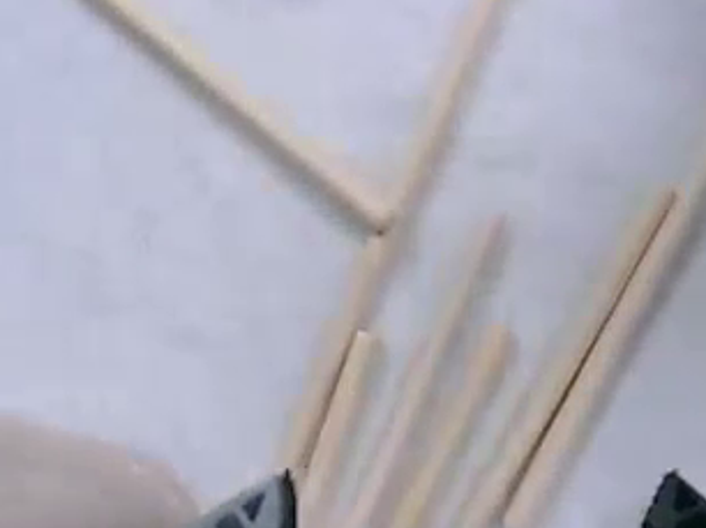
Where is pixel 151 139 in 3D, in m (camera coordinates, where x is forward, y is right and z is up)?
(0.231, -0.044, 0.027)

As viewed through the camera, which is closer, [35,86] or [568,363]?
[568,363]

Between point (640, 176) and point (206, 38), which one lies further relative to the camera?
point (206, 38)

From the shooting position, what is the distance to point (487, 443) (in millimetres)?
208

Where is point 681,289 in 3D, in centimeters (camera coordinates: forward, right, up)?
(19.8, 6.3, -0.5)

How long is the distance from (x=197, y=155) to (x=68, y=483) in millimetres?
75

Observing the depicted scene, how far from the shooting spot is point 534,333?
20.6 centimetres

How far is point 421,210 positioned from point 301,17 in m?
0.05

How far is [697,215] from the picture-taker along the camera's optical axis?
0.20 metres

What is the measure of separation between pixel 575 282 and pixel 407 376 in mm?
39

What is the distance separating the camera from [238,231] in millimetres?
225

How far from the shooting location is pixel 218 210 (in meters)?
0.23

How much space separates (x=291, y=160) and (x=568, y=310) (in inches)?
2.59

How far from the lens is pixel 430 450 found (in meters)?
0.21

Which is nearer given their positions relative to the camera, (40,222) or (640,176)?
(640,176)

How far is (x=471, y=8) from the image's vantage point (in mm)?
212

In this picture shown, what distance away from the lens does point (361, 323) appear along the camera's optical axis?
8.49 inches

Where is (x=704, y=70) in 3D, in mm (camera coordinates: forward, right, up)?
(198, 66, 36)

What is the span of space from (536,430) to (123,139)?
110 millimetres

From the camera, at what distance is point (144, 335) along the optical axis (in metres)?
0.23
